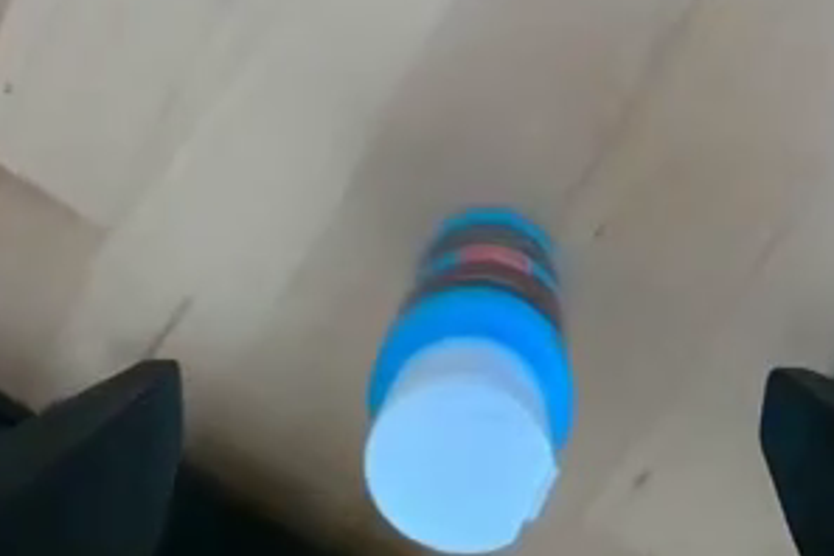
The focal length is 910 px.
Looking at the picture, what's the actual width of the white cap?
A: 3.1 inches
B: 1.0 inches
C: 0.6 inches
D: 1.8 inches
B
Depth to the white cap, please.
A: 5.1 inches
B: 1.6 inches
C: 2.8 inches
A
